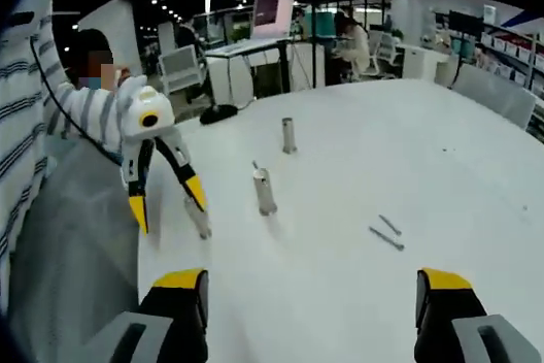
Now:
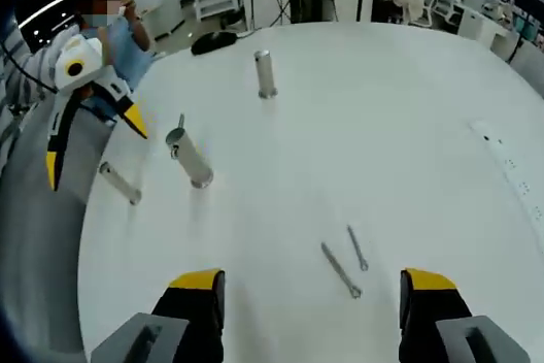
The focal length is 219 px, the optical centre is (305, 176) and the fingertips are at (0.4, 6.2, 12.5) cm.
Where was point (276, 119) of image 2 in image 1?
[304, 168]
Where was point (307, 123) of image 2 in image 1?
[326, 166]
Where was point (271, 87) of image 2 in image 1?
[292, 144]
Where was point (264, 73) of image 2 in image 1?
[288, 134]
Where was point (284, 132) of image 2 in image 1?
[314, 173]
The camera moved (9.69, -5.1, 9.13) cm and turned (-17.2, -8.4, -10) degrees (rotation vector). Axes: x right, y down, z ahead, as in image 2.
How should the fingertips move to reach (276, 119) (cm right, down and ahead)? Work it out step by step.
Match in image 1: (304, 168)
Lens distortion: small
Without the rotation = (304, 168) rotated by (17.2, 8.4, 10) degrees = (345, 102)
Disparity in x = 345 - 276 = 69 px
Pixels from centre = 345 - 305 = 40 px
Depth = (focal length * move right - pixels from centre * move ahead) / disparity = (219 * 9.69 - 40 * 9.13) / 69 = (2122.11 - 365.2) / 69 = 1756.91 / 69 = 25.5 cm
Right of the camera ≈ -3.5 cm
Down from the camera ≈ -6.9 cm
Offset = (right, down, depth) - fingertips = (-3.5, -6.9, 25.5) - (0.4, 6.2, 12.5) = (-3.9, -13.1, 13.0) cm
Would the fingertips close on that exact spot? no
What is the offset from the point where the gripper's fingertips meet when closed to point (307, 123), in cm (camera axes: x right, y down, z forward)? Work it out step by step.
Match in image 1: (326, 166)
Lens distortion: small
Without the rotation = (326, 166) rotated by (17.2, 8.4, 10) degrees = (369, 103)
Disparity in x = 369 - 307 = 62 px
Pixels from centre = 369 - 305 = 64 px
Depth = (focal length * move right - pixels from centre * move ahead) / disparity = (219 * 9.69 - 64 * 9.13) / 62 = (2122.11 - 584.32) / 62 = 1537.79 / 62 = 24.8 cm
Right of the camera = (x - centre x) * depth / focal length = (307 - 305) * 24.8 / 219 = 0.2 cm
Down from the camera = (y - centre y) * depth / focal length = (123 - 176) * 24.8 / 219 = -6.0 cm
Offset = (right, down, depth) - fingertips = (0.2, -6.0, 24.8) - (0.4, 6.2, 12.5) = (-0.2, -12.2, 12.3) cm
Would the fingertips close on that exact spot? no
